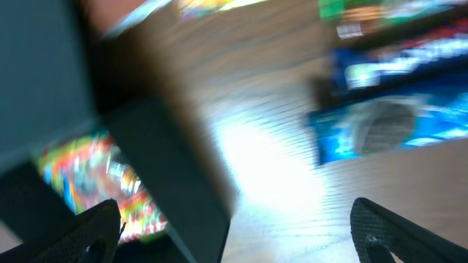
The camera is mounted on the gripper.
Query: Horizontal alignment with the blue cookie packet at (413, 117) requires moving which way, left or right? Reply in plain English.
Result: To reach the blue cookie packet at (413, 117), the hand has to go right.
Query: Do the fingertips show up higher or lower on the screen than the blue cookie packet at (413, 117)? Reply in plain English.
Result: The fingertips are lower in the image.
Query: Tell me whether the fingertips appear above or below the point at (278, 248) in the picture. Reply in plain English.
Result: In the picture, the fingertips are above the point at (278, 248).
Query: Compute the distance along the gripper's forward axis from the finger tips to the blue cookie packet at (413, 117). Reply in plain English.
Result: Looking down the gripper's axis, the fingertips are behind the blue cookie packet at (413, 117) by 7.5 centimetres.
